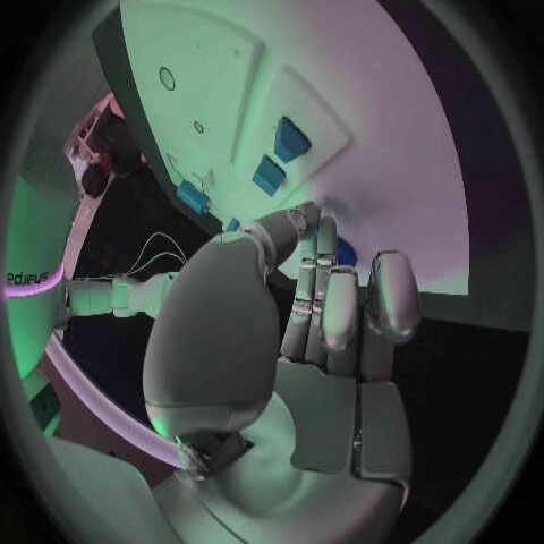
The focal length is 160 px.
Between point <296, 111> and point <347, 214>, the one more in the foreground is point <296, 111>.
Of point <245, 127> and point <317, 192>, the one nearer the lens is point <245, 127>.
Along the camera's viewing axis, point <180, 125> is 117mm out.
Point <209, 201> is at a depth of 275mm.
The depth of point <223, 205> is 250mm.
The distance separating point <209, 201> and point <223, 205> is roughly 51mm.
